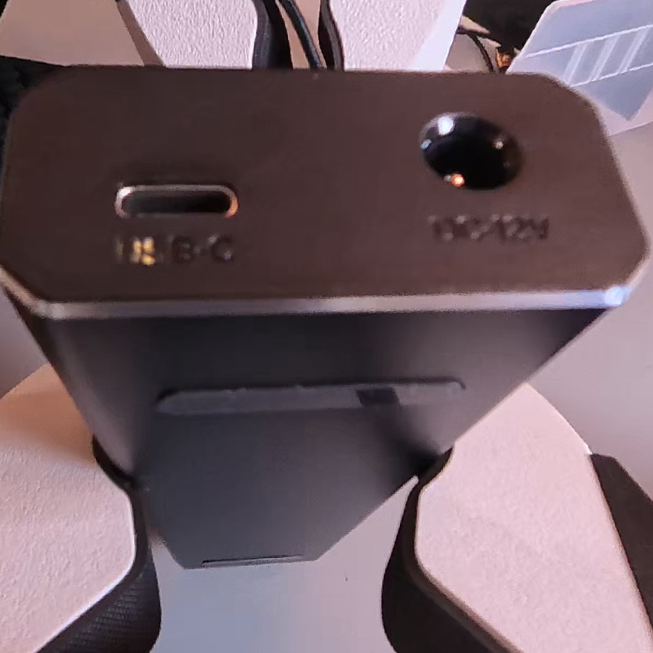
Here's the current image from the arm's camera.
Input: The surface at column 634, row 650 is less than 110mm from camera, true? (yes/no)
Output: yes
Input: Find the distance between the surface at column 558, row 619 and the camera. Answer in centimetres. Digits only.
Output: 6.7
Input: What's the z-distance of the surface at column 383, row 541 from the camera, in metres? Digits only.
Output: 0.216
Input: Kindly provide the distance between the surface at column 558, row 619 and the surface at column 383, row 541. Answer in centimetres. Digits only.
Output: 15.6
